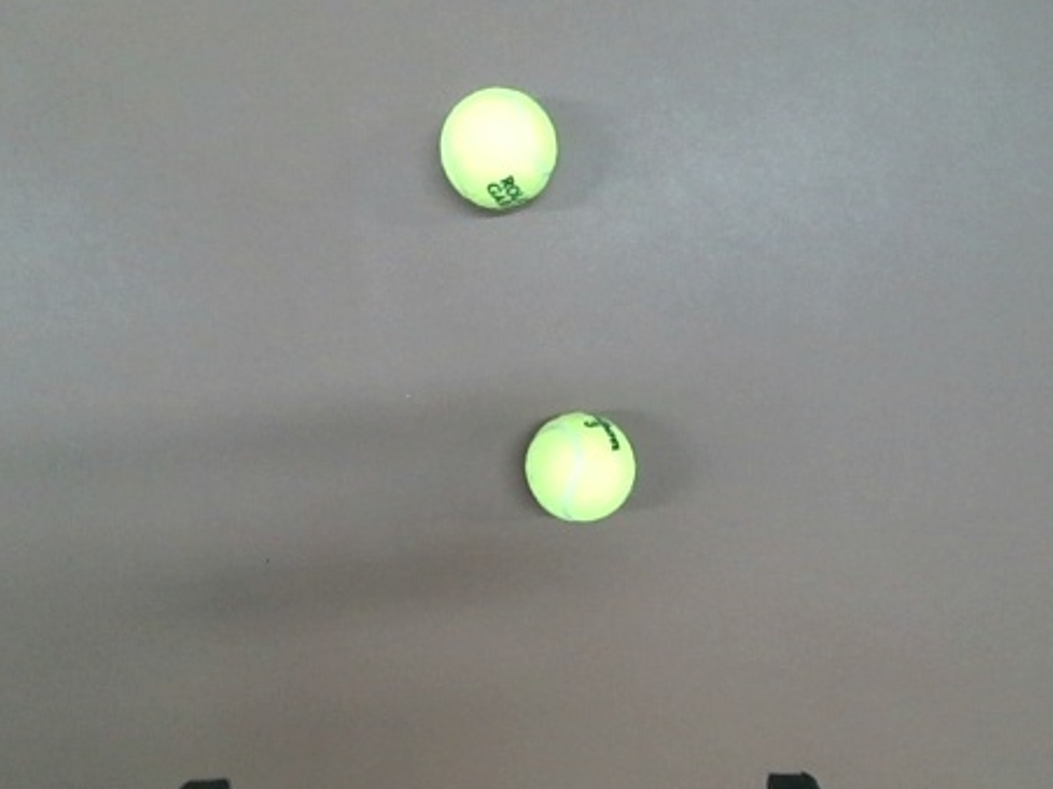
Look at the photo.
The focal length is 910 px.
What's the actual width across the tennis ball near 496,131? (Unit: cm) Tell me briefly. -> 6.5 centimeters wide.
